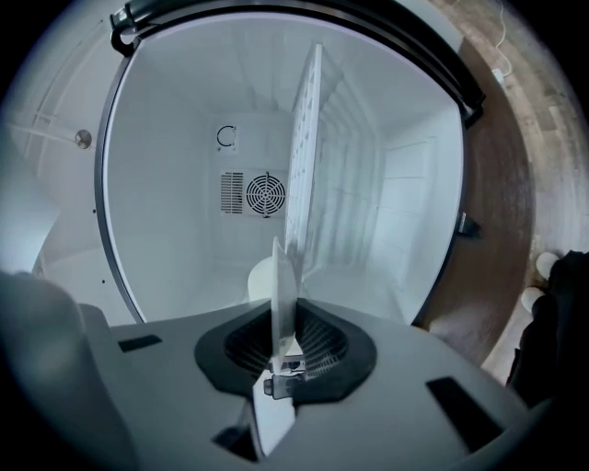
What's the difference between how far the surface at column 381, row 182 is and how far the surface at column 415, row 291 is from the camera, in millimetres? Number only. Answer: 98
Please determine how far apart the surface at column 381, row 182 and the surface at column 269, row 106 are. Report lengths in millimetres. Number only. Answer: 287
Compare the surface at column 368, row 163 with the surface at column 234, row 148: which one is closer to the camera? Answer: surface at column 234, row 148
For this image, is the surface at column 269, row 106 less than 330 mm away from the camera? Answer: Yes
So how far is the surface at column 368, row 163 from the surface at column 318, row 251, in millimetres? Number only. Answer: 252
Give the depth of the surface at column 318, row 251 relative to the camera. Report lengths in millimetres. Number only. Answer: 345
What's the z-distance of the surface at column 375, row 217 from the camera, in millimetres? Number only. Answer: 302
